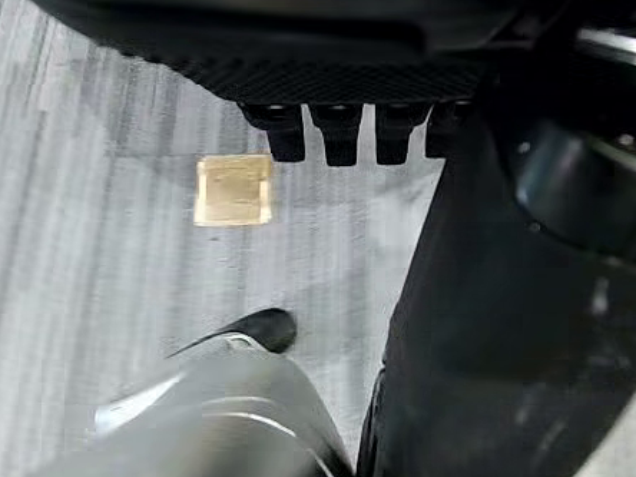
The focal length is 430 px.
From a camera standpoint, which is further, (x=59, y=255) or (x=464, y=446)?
(x=59, y=255)

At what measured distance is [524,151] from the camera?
0.145 feet

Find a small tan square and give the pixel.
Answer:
[235,189]

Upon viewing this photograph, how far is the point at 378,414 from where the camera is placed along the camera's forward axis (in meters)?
0.078

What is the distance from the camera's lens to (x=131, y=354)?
669 mm

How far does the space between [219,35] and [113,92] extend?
835 mm

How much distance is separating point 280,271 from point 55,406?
366 mm

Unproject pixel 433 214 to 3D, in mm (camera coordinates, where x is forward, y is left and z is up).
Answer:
(64, -18, 4)

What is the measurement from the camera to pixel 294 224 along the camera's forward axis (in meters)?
0.674

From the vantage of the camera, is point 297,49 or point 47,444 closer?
point 297,49

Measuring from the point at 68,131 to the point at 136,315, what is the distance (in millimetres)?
350

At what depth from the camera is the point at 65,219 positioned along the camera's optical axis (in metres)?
0.737

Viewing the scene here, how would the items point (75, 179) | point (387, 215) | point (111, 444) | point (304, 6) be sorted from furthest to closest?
point (75, 179)
point (387, 215)
point (111, 444)
point (304, 6)

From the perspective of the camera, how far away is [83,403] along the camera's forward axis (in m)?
0.664

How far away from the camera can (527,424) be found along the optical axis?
0.059 m

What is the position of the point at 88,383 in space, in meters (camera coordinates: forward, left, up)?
(0.670, 0.325, -0.205)

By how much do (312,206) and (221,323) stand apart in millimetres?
218

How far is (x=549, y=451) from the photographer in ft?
0.209
